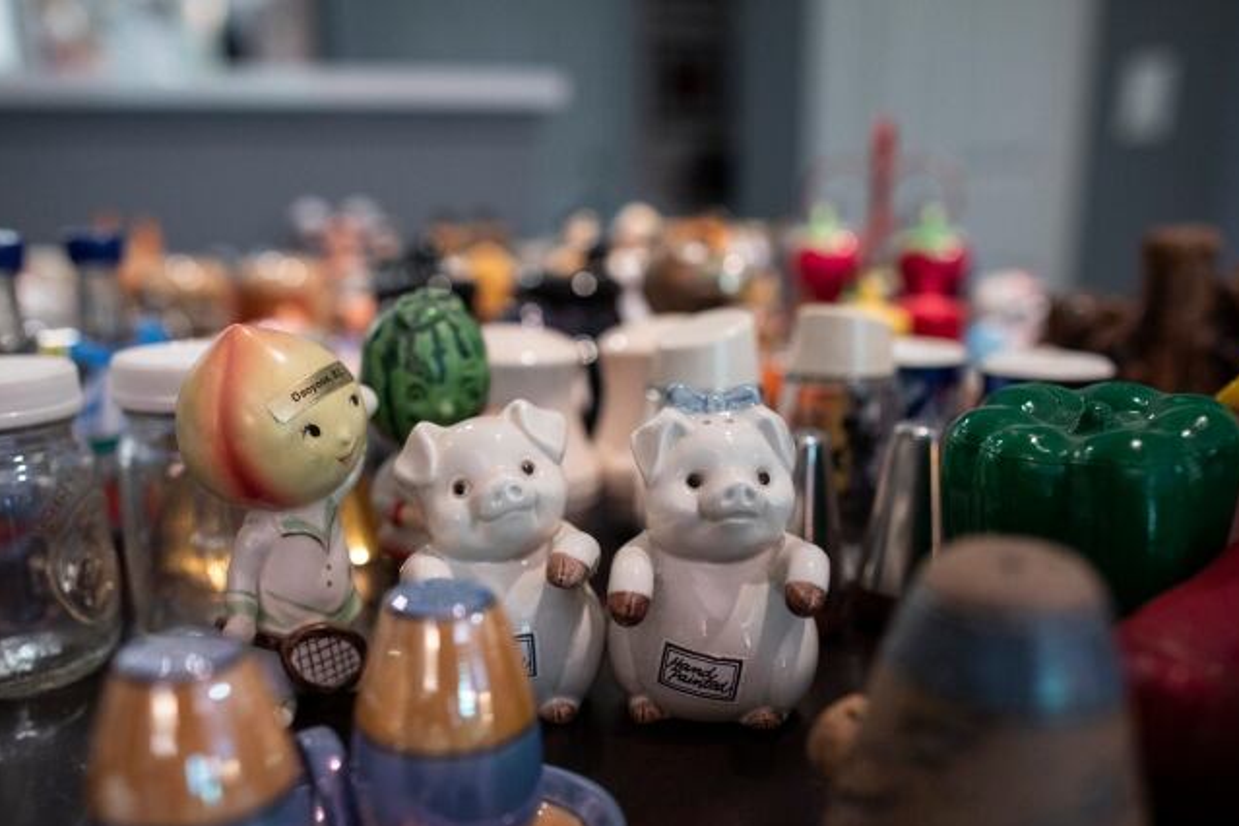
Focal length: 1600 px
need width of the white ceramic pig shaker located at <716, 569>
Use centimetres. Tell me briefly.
Something like 5.6 centimetres.
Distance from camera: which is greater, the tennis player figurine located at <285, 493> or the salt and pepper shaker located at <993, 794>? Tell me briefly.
I'd go with the tennis player figurine.
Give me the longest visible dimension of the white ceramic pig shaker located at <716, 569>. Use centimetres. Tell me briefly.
It's 8.3 centimetres long.
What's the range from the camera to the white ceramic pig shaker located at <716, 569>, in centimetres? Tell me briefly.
The white ceramic pig shaker located at <716, 569> sits about 41.3 centimetres away.
